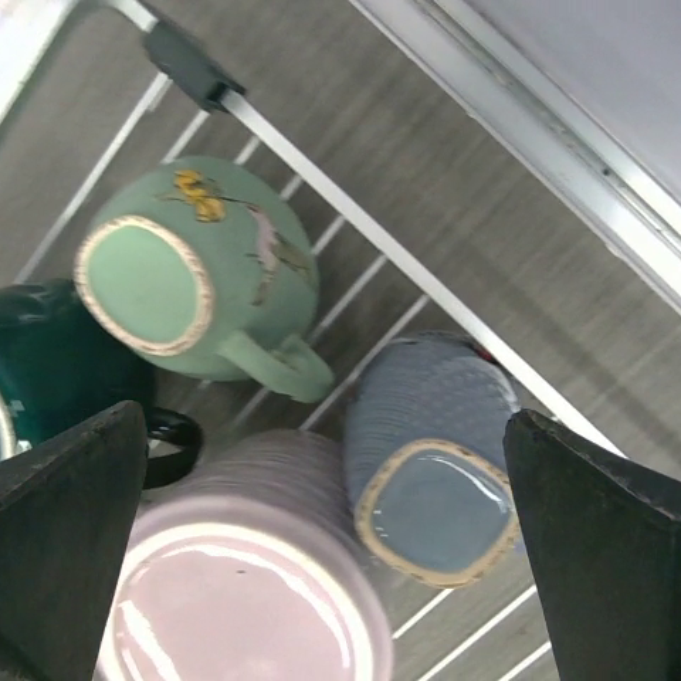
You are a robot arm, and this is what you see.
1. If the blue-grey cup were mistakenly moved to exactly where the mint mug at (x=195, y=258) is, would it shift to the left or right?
left
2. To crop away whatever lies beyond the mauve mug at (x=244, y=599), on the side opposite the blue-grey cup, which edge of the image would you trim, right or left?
left
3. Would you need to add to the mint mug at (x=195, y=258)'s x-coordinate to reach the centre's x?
yes
